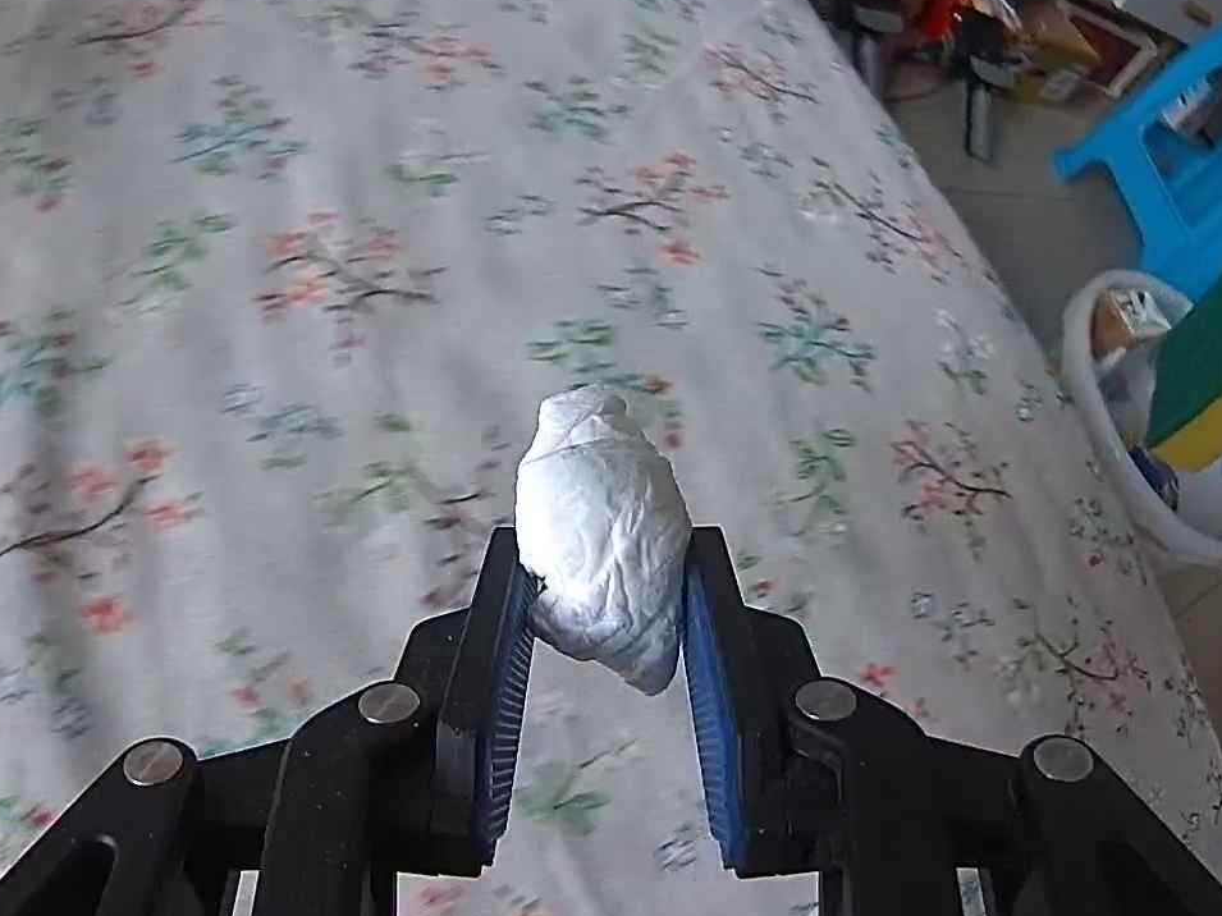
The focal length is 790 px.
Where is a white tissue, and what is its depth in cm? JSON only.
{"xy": [603, 526], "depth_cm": 11.6}
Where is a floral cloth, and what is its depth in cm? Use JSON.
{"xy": [219, 243], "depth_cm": 23.0}
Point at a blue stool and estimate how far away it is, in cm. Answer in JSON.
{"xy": [1193, 237], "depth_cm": 86.2}
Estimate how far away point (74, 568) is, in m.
0.167
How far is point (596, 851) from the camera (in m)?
0.173
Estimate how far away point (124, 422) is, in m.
0.192
